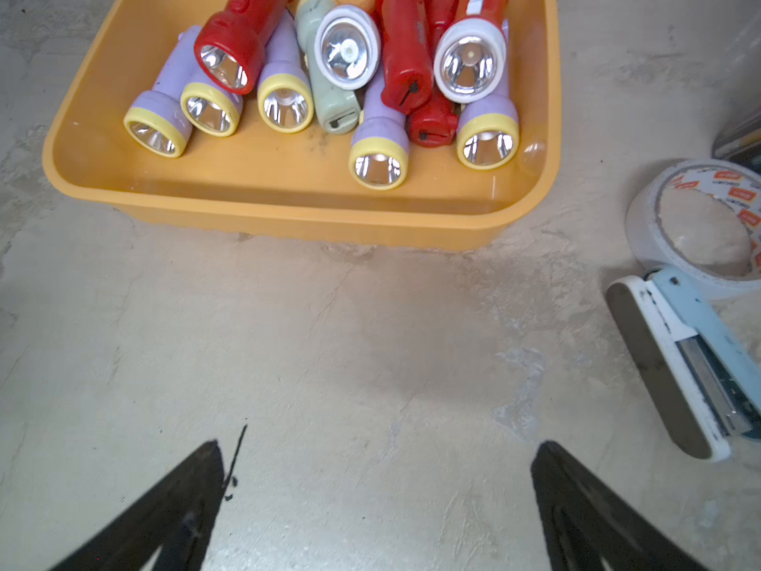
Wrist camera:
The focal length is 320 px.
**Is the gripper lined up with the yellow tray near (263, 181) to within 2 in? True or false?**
False.

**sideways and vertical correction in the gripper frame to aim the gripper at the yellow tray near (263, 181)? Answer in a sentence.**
The sideways and vertical offset from the gripper's axis to the yellow tray near (263, 181) is 4.2 in to the left and 1.4 in up.

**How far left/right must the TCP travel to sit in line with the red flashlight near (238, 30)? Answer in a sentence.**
To line the gripper up with the red flashlight near (238, 30), it needs to move 4.4 in to the left.

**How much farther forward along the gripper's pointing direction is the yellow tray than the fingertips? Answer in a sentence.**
The gripper's remaining advance to be level with the yellow tray is 9.1 in.

